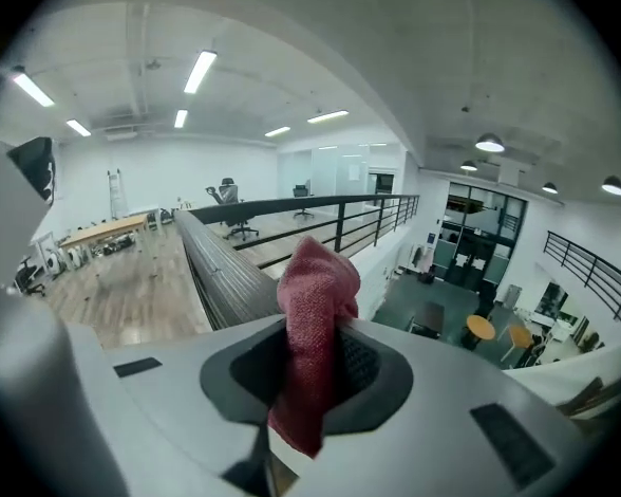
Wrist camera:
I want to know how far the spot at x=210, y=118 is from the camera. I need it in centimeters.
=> About 412 cm.
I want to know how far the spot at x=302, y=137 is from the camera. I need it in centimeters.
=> About 576 cm.
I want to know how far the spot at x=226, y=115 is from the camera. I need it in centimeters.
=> About 435 cm.
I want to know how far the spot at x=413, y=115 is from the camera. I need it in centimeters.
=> About 252 cm.
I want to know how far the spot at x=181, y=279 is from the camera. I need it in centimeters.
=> About 180 cm.
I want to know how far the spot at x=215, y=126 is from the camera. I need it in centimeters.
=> About 445 cm.
